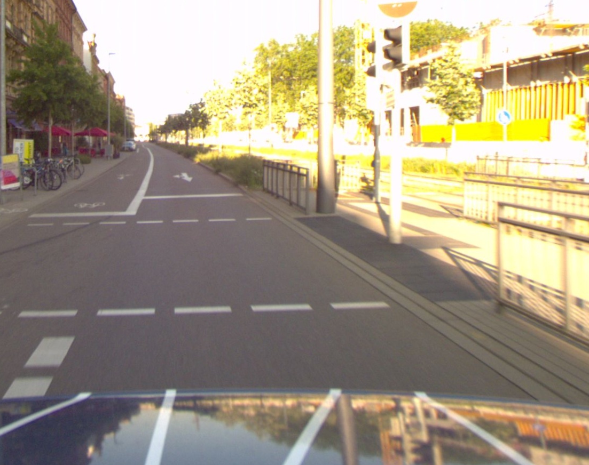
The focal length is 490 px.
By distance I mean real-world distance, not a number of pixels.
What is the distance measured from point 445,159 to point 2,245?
20.9m

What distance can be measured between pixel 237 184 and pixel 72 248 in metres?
8.70

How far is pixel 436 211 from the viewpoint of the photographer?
1106cm

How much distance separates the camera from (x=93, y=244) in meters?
7.68

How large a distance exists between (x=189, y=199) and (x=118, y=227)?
3.02 meters

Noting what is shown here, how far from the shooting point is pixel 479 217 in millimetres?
9854

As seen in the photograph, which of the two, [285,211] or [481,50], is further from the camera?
[481,50]

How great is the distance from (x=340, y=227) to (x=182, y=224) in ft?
8.87

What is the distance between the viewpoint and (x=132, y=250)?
743 centimetres

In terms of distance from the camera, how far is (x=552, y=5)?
39.3 meters

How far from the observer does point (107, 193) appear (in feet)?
49.8

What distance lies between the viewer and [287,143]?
182 ft

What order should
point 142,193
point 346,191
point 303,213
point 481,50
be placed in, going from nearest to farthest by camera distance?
point 303,213 < point 346,191 < point 142,193 < point 481,50

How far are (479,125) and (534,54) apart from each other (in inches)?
369

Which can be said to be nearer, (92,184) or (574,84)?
(92,184)

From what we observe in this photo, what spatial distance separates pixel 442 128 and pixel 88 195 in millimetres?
31602

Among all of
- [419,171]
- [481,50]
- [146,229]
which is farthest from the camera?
[481,50]

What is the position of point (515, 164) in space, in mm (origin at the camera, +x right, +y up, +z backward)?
(8831, 3093, -23379)

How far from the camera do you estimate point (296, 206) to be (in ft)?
36.0

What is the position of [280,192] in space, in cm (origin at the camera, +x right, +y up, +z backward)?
(-47, 100, -1236)

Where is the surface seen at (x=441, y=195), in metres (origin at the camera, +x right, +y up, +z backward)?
(3.66, 1.10, -14.48)

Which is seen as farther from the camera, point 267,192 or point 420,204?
point 267,192

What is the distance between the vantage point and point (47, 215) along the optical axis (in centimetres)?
1059
